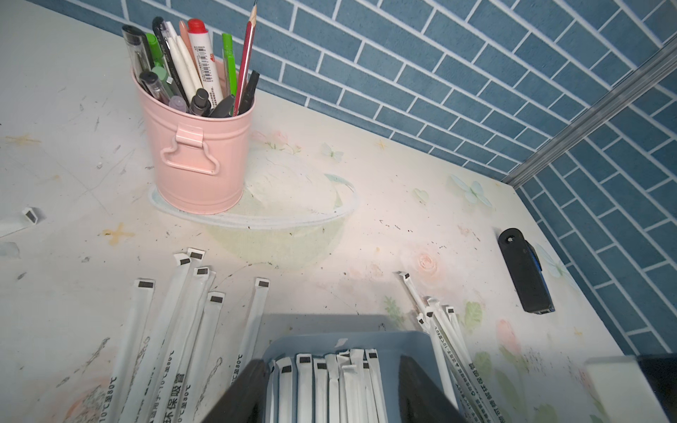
I'm the arm. In my wrist camera, how far is the pink cup above or below where I'm pointing?
(1) down 54 mm
(2) up 54 mm
2
Give me the depth of the pink cup.
(1) 197 mm
(2) 103 mm
(3) 375 mm
(4) 715 mm
1
distance left right from fingers to the pink cup?
(1) left 110 mm
(2) right 110 mm
1
